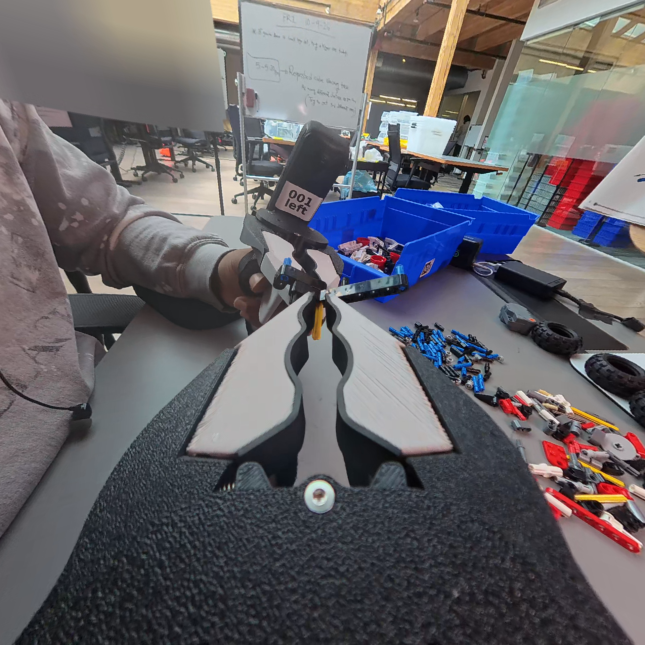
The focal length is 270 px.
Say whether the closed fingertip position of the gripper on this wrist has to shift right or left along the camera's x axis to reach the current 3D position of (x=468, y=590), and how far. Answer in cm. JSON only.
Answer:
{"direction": "right", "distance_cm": 2.2}

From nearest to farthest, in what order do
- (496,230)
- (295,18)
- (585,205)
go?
(585,205)
(496,230)
(295,18)

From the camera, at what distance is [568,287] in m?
2.335

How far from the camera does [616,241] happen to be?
3.595 meters

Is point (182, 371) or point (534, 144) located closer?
point (182, 371)

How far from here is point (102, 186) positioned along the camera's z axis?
31.5 centimetres

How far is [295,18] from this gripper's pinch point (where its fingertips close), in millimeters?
2570

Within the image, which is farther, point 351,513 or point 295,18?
point 295,18

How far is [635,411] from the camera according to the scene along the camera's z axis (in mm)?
281

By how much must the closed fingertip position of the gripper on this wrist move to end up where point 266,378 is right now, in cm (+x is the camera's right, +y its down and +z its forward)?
(-1.7, 3.2, -7.0)

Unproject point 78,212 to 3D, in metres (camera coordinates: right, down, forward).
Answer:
(-0.266, -0.120, 0.295)

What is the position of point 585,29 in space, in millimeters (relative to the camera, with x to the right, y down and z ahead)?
(3658, -4074, 3761)

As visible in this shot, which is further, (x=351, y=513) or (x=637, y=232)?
(x=637, y=232)

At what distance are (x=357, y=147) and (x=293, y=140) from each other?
79.9 centimetres

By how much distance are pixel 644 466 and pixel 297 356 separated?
13.43 inches

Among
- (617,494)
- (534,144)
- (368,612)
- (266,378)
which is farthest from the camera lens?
(534,144)

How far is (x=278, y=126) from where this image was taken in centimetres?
257.9

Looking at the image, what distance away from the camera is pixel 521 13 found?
4.942 m

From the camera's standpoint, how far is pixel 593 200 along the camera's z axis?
331 mm

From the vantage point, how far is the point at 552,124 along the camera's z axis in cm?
413.8

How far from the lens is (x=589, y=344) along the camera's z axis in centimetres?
39.7

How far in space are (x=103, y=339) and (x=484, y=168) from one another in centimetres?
359.8

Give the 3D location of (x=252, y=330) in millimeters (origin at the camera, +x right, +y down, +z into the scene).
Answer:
(-76, 9, 291)

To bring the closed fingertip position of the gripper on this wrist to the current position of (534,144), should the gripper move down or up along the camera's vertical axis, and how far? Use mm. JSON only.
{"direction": "up", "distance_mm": 2872}

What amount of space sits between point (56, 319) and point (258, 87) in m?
2.419

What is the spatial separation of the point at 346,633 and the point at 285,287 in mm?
148

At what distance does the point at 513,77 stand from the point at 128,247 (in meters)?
6.918
